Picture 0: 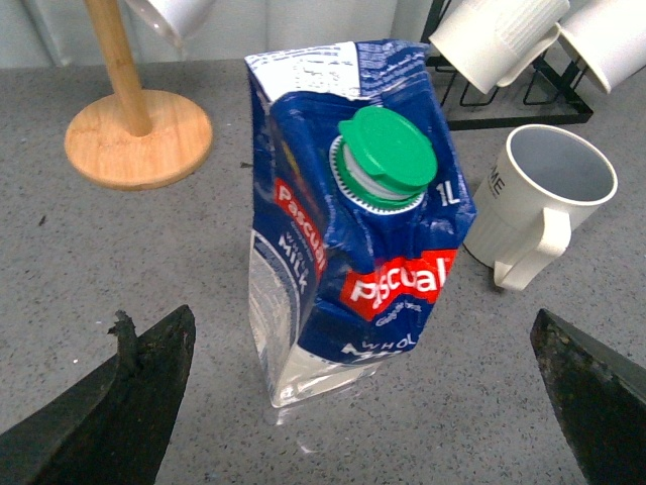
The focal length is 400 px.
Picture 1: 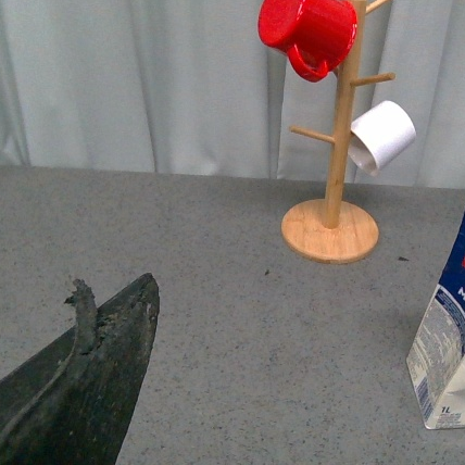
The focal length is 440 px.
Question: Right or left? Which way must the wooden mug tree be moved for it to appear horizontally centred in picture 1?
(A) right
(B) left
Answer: B

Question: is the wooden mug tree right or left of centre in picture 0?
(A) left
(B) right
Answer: A

